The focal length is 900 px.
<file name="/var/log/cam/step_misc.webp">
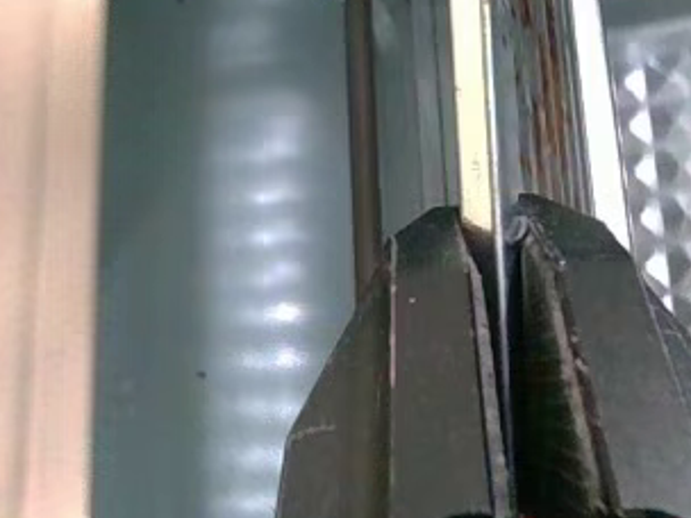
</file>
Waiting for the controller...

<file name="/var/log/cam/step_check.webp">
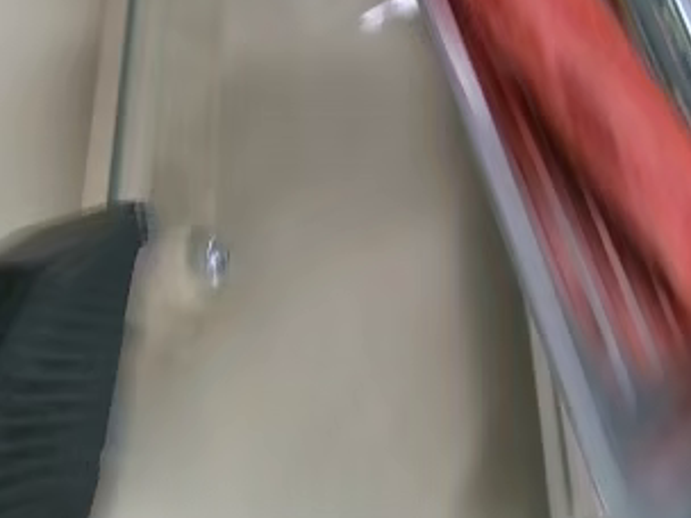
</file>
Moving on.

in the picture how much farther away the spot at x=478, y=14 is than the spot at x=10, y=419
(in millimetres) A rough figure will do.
About 62mm
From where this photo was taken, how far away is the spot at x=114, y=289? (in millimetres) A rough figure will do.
About 95mm
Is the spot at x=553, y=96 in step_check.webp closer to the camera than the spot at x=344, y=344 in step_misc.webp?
No
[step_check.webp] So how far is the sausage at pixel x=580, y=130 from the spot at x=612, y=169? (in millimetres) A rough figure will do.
About 7mm
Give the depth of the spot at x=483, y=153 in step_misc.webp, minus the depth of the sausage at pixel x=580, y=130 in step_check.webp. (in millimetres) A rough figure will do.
-46mm
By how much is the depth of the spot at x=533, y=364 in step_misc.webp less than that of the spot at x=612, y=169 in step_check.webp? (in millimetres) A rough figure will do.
56mm
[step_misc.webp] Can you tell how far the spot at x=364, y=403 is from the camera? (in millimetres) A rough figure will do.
About 68mm
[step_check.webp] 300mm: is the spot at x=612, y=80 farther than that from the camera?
No
